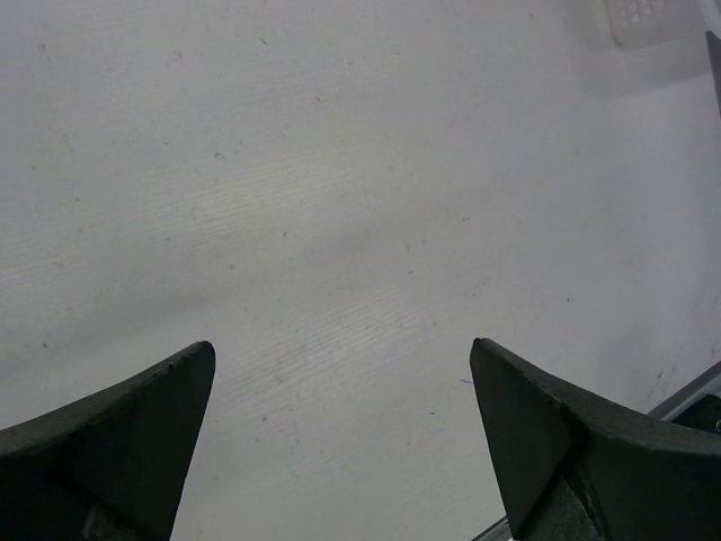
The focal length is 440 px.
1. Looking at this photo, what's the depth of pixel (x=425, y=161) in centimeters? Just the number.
36.2
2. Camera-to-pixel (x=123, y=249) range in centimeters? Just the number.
27.7
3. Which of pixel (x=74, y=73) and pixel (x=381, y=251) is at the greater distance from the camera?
pixel (x=381, y=251)
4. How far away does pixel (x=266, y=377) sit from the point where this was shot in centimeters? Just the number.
31.4
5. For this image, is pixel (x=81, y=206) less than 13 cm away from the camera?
No
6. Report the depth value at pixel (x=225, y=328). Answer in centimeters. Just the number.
30.2
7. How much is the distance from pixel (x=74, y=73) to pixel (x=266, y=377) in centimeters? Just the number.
22.8
